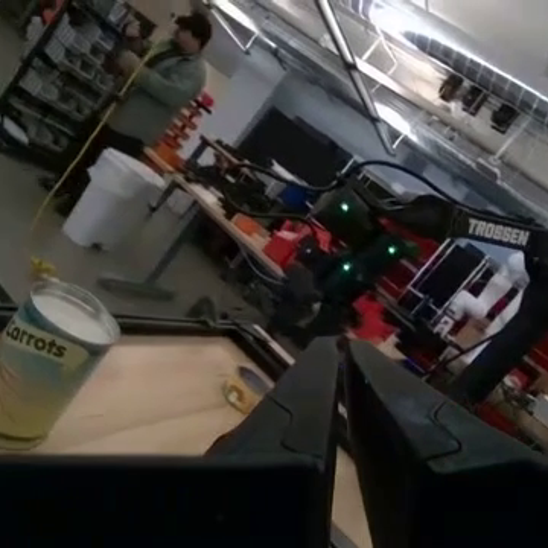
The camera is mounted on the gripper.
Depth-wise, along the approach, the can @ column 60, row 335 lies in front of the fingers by 0.190 meters.
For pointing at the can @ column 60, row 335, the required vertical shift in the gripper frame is down.
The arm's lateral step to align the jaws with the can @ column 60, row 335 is 0.168 meters to the left.
